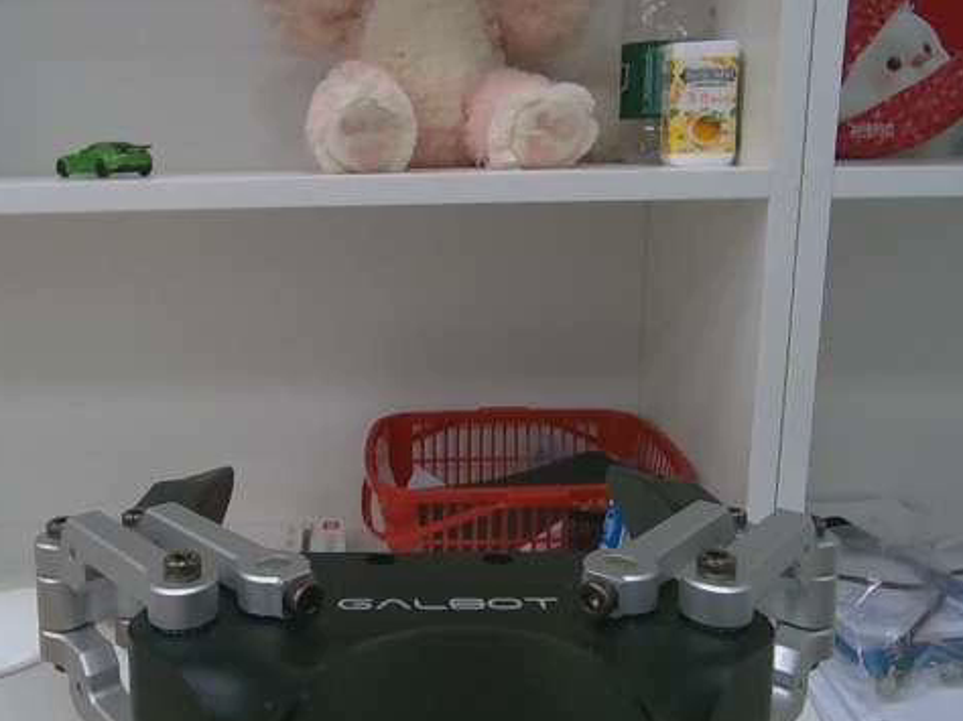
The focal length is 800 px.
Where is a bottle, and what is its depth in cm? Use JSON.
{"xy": [669, 9], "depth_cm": 54.7}
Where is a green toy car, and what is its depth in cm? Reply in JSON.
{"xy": [100, 157], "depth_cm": 54.6}
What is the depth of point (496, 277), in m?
0.73
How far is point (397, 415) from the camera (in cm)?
73.7
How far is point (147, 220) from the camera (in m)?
0.73
